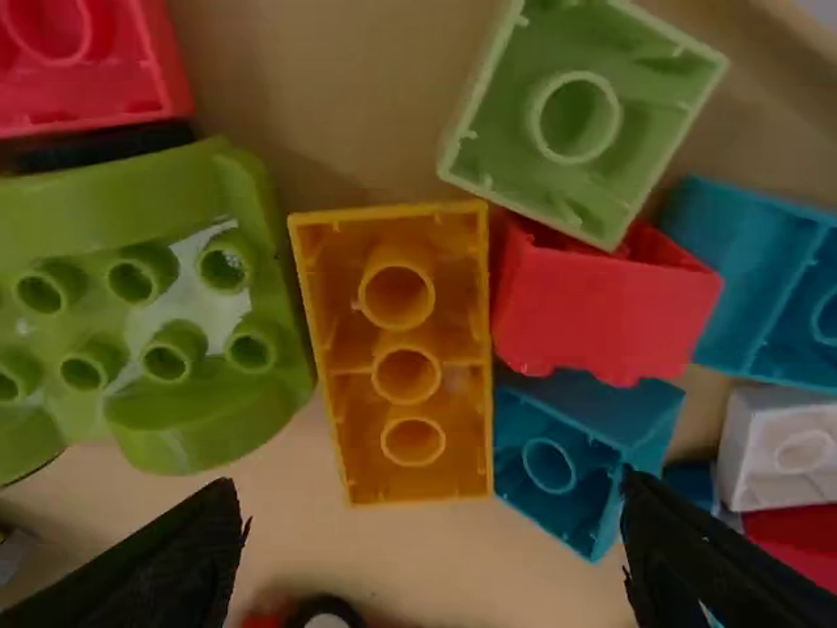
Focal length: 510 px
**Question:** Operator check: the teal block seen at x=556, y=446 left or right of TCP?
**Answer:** Right

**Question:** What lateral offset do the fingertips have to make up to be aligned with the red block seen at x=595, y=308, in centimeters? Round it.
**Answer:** Right: 3 centimeters

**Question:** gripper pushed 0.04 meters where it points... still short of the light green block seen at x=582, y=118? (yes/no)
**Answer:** No

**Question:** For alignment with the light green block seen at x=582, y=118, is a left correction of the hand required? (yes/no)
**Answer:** No

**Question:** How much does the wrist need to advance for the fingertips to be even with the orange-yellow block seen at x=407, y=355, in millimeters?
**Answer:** 20 millimeters

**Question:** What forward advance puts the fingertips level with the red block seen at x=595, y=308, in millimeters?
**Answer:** 6 millimeters

